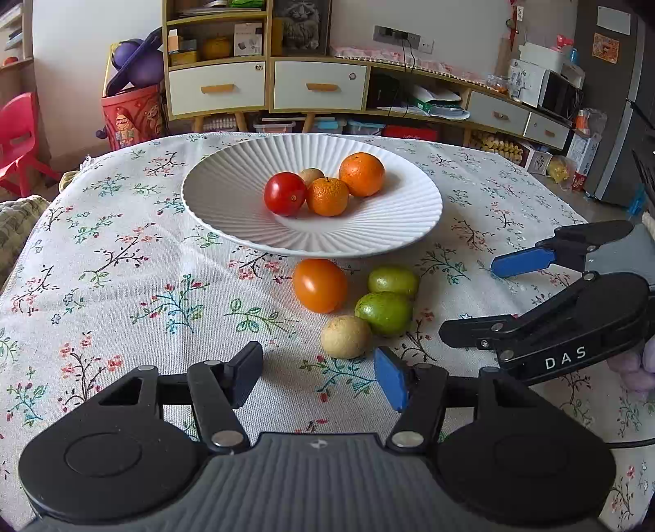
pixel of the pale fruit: [346, 337]
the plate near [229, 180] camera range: 25.1 centimeters.
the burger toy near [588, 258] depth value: Burger toy not visible.
